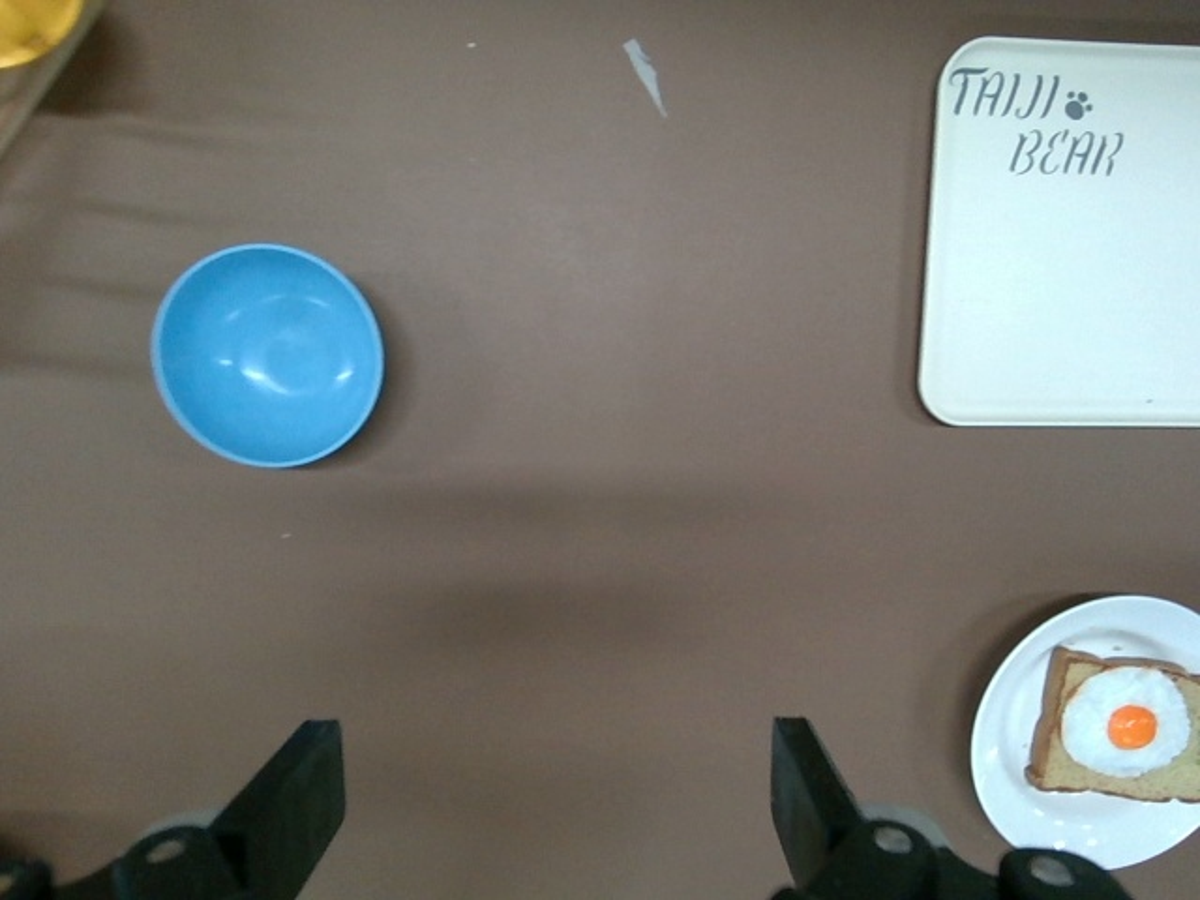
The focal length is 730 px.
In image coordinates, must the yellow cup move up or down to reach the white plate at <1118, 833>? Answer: Down.
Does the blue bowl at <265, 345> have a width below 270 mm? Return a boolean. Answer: True
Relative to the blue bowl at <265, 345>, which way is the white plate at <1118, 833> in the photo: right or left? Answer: Right.
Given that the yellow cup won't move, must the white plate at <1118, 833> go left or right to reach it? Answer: Left.
